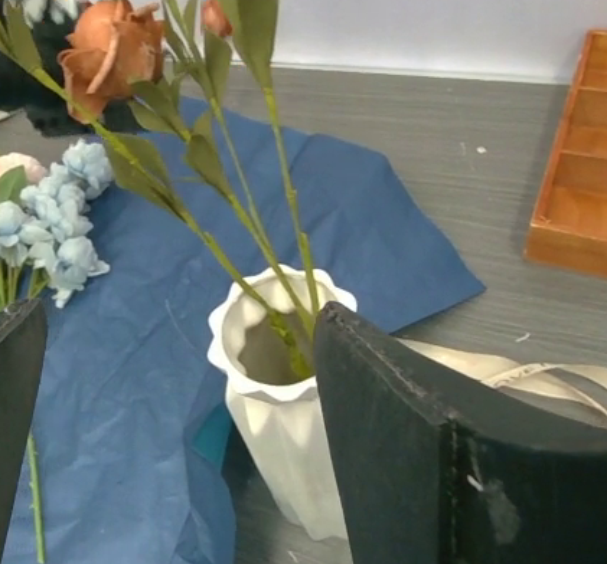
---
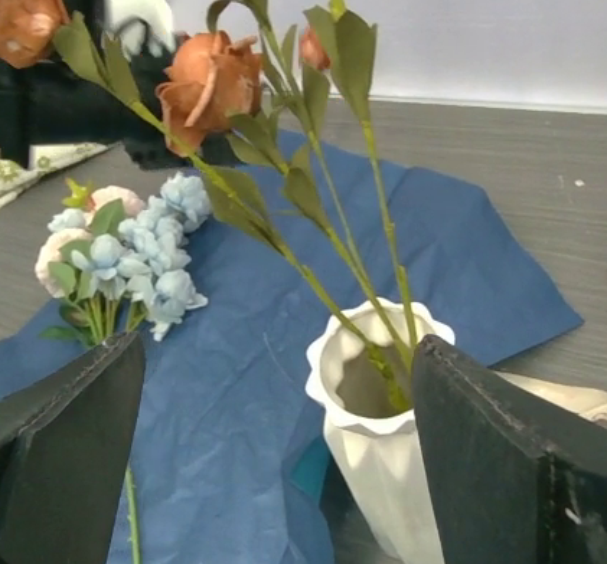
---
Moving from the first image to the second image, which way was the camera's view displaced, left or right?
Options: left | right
left

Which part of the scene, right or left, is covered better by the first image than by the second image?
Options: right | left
right

